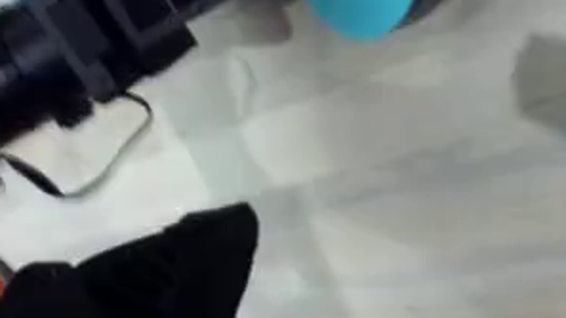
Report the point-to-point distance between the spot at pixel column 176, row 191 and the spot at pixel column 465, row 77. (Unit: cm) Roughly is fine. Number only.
27
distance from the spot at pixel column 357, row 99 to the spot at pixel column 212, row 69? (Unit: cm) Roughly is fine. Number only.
11
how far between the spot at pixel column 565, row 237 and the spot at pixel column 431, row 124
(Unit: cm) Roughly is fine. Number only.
9
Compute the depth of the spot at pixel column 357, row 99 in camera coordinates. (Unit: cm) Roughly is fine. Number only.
38
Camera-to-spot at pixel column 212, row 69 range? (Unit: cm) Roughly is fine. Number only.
46
